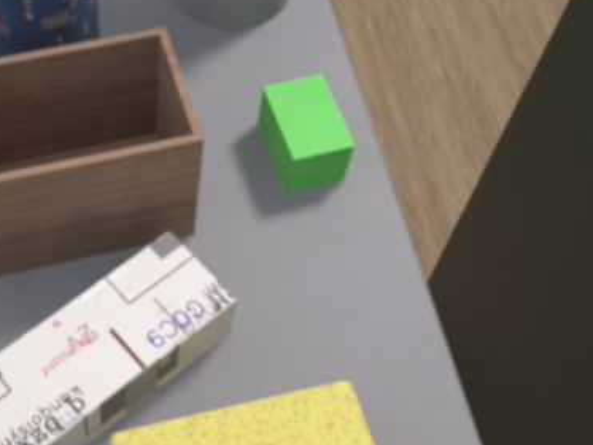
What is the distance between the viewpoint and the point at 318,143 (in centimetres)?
56.2

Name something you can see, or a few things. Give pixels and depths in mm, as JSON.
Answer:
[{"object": "block", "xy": [304, 134], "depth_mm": 564}, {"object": "bin", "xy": [73, 123], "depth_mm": 555}, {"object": "box", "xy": [34, 406], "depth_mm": 466}]

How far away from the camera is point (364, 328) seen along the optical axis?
54.9 centimetres

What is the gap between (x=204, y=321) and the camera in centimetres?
49.8

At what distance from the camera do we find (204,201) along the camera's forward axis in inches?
22.61

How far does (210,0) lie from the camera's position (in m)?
0.617

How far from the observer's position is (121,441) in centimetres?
46.0

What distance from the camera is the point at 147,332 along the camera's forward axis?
1.611 ft

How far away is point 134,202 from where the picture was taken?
0.516 meters
